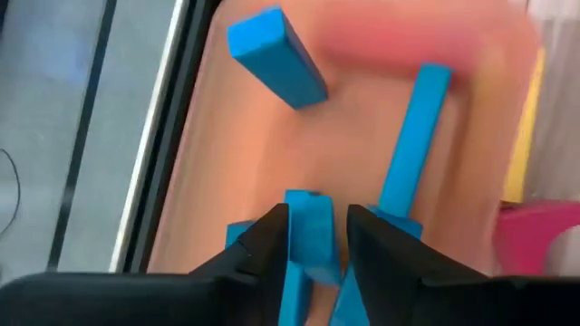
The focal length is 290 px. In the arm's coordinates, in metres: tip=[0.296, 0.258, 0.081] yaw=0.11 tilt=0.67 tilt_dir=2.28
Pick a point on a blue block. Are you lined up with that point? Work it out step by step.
Blue block: pixel (431, 82)
Where the gripper would land if lowered vertically: (329, 217)
Gap right in the image: about 0.044 m
Gap up in the image: about 0.060 m
Image right, in the arm's axes = (cos(yaw), sin(yaw)) = (cos(0.11), sin(0.11)) = (0.994, 0.110)
Image up, in the arm's axes = (-sin(yaw), cos(yaw)) = (-0.110, 0.994)
Move = gap right * image right + gap up * image up = 0.044 * (0.994, 0.110) + 0.060 * (-0.110, 0.994) = (0.037, 0.064) m
Goal = tip + move = (0.296, 0.258) + (0.037, 0.064) = (0.333, 0.322) m
Length of the move = sqrt(0.037^2 + 0.064^2) = 0.074 m
Lined up (within 0.02 m)? 0.074 >= 0.02, so no
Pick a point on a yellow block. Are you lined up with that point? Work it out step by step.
Yellow block: pixel (518, 164)
Where the gripper would land if lowered vertically: (329, 217)
Gap right in the image: about 0.078 m
Gap up in the image: about 0.024 m
Image right, in the arm's axes = (cos(yaw), sin(yaw)) = (cos(0.11), sin(0.11)) = (0.994, 0.110)
Image up, in the arm's axes = (-sin(yaw), cos(yaw)) = (-0.110, 0.994)
Move = gap right * image right + gap up * image up = 0.078 * (0.994, 0.110) + 0.024 * (-0.110, 0.994) = (0.075, 0.032) m
Goal = tip + move = (0.296, 0.258) + (0.075, 0.032) = (0.371, 0.290) m
Length of the move = sqrt(0.075^2 + 0.032^2) = 0.082 m
Lined up (within 0.02 m)? 0.082 >= 0.02, so no
